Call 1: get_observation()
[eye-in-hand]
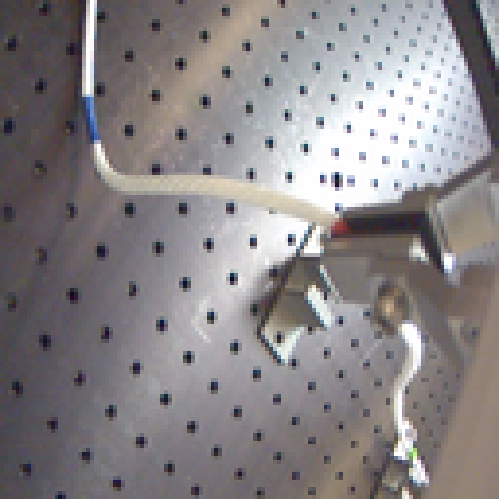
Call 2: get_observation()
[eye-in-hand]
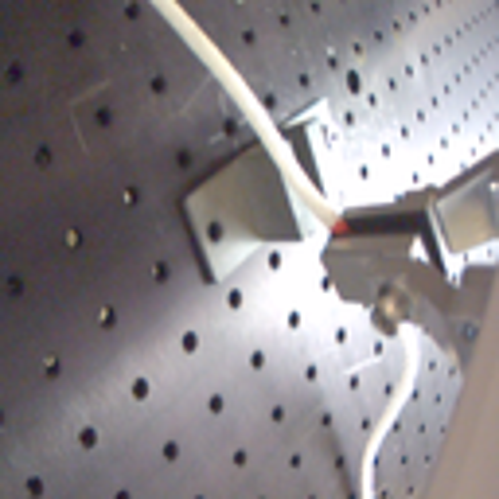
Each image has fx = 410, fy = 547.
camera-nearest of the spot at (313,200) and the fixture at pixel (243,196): the spot at (313,200)
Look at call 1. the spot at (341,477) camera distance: 13.5 inches
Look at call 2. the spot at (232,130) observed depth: 6.9 inches
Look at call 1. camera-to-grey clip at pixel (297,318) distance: 11.8 inches
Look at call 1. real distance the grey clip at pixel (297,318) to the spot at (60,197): 6.9 inches
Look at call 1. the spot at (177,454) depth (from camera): 9.7 inches
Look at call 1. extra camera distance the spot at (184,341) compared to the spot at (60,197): 1.8 inches
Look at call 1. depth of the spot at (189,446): 9.9 inches
